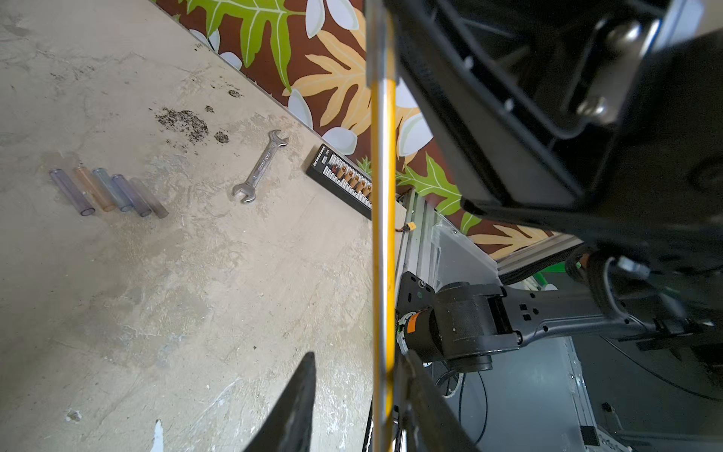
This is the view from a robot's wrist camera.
Compared with point (155, 66), is point (438, 73) closer to the camera?

yes

Let me know the depth of the wrench near (259, 166).

around 36.9 centimeters

farther from camera: point (454, 389) than point (259, 311)?

yes

Please report the distance between the lens and point (202, 379).

around 23.2 centimeters

How far back from point (443, 24) is point (233, 152) along the optical axis?

around 29.3 centimeters

